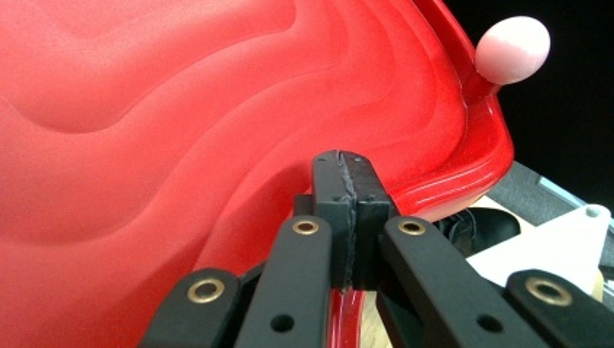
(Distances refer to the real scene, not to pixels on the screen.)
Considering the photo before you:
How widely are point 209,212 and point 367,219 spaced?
1.90 inches

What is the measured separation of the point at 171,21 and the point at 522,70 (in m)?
0.153

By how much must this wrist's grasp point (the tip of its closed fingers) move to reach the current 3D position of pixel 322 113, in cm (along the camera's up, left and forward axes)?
(2.6, 0.4, 1.6)

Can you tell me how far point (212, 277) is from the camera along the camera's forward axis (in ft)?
0.198

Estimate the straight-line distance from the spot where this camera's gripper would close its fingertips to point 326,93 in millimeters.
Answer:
40

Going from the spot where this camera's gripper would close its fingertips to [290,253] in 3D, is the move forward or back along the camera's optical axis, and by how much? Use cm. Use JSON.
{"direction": "back", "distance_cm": 4.8}

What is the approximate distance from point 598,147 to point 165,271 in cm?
154.1

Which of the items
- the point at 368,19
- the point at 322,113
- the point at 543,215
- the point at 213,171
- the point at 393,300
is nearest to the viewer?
the point at 393,300

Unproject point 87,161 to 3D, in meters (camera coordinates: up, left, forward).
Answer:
(0.003, 0.059, 0.084)

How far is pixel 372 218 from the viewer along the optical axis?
8.0 cm

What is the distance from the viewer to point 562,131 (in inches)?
46.68

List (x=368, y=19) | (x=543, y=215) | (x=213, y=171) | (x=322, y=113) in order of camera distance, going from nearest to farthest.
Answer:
(x=213, y=171), (x=322, y=113), (x=368, y=19), (x=543, y=215)

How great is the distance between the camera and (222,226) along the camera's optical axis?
0.323ft

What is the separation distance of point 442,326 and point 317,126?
89 millimetres

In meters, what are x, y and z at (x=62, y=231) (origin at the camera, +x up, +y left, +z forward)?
(-0.015, 0.063, 0.080)

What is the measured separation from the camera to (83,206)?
3.24 inches

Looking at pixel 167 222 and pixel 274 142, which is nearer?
pixel 167 222

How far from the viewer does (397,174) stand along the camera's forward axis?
0.449 feet

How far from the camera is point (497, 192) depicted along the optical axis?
4.846ft

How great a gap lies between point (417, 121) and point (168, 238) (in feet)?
0.397

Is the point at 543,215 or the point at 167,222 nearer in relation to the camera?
the point at 167,222

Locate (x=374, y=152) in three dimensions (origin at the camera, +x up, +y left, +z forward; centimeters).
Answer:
(0.9, -2.9, 13.6)

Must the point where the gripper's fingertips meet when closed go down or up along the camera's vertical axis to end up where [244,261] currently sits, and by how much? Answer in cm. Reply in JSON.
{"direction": "down", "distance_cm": 2.6}

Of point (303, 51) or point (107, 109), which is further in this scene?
point (303, 51)

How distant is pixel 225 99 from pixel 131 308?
0.069 m

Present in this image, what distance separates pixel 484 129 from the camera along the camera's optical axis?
156 millimetres

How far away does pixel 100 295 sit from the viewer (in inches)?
3.22
